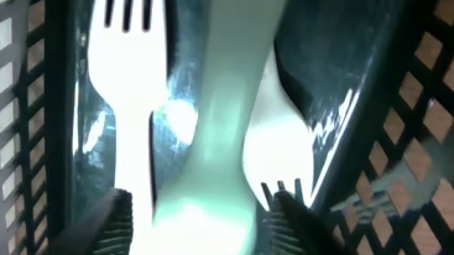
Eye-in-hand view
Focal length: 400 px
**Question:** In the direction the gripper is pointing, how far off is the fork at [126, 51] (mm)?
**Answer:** approx. 45 millimetres

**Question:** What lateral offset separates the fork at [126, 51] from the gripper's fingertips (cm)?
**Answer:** 2.3 centimetres to the left

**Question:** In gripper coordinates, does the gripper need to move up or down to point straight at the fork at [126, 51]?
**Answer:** up

